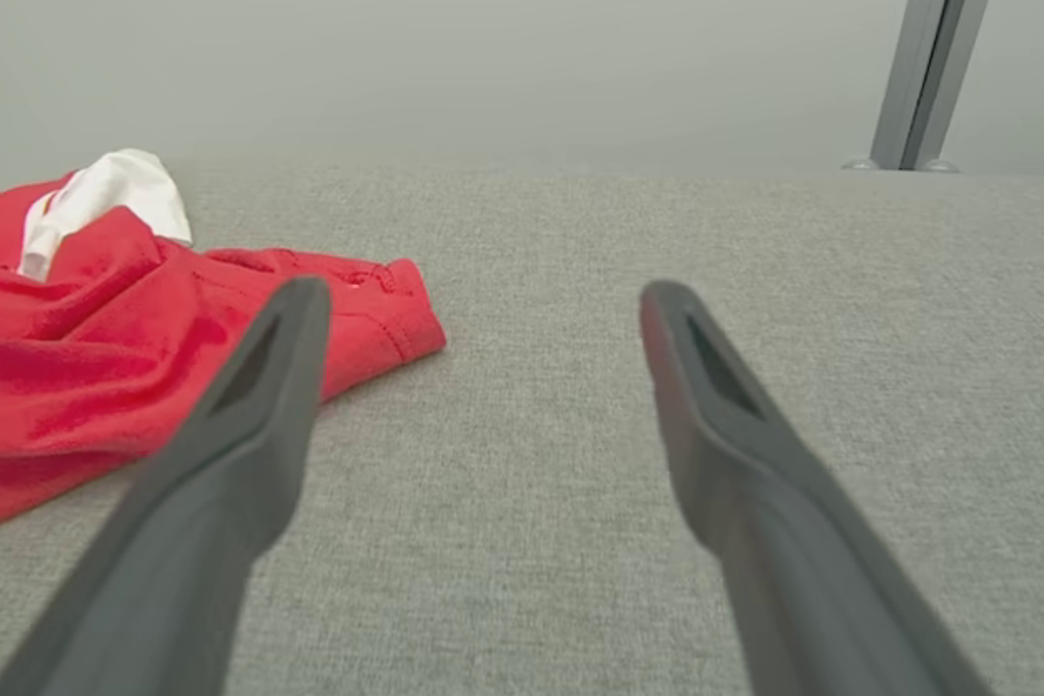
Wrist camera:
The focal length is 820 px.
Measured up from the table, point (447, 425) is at 0 cm.
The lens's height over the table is 19 cm.
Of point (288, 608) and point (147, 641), point (147, 641) is higher.
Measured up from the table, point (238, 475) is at 13 cm.
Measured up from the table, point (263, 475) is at 13 cm.
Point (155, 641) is 13 cm above the table.
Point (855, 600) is 13 cm above the table.
